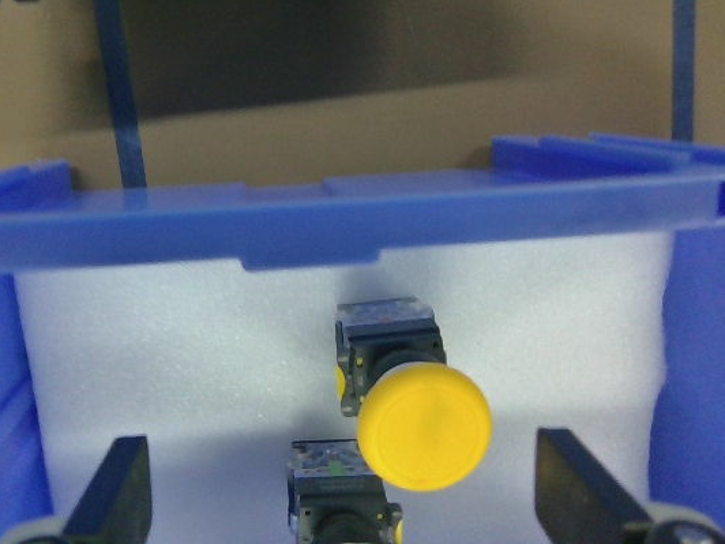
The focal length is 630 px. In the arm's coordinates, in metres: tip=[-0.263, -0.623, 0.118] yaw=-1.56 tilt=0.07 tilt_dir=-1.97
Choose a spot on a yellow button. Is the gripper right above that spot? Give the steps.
Yellow button: pixel (423, 415)
Where the gripper would land: (305, 325)
Offset right in the picture ≈ 0.029 m
Offset up in the picture ≈ -0.004 m
Picture right, in the arm's axes = (cos(yaw), sin(yaw)) = (cos(-1.56), sin(-1.56)) = (0.011, -1.000)
Picture up, in the arm's axes = (-sin(yaw), cos(yaw)) = (1.000, 0.011)
Move = offset right × picture right + offset up × picture up = 0.029 × (0.011, -1.000) + (-0.004) × (1.000, 0.011) = (-0.004, -0.029) m
Target = tip + move = (-0.263, -0.623) + (-0.004, -0.029) = (-0.267, -0.652) m
Length of the move = √((-0.004)² + (-0.029)²) = 0.029 m
Lined up (within 0.02 m)? 0.029 ≥ 0.02, so no
